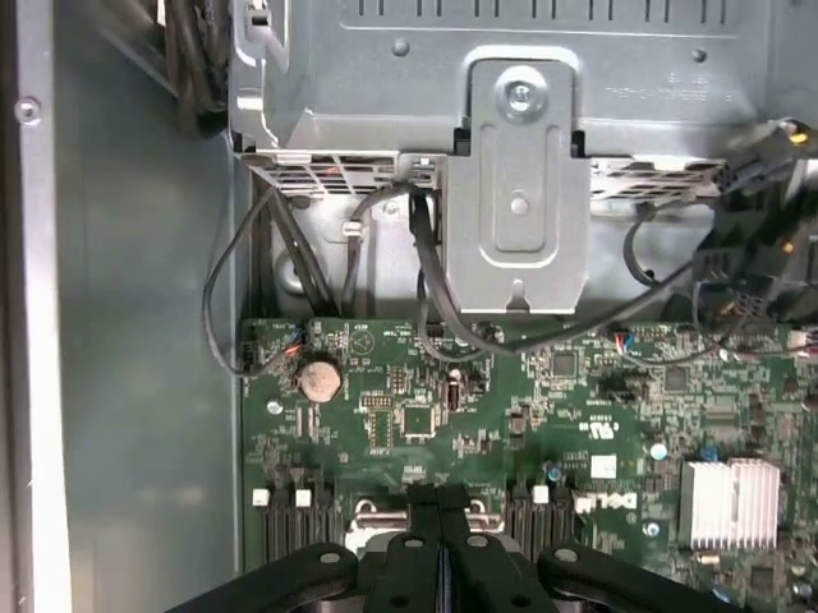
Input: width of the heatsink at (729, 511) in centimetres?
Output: 4.9 cm.
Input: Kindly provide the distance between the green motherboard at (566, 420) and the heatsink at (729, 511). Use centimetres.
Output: 9.4 cm.
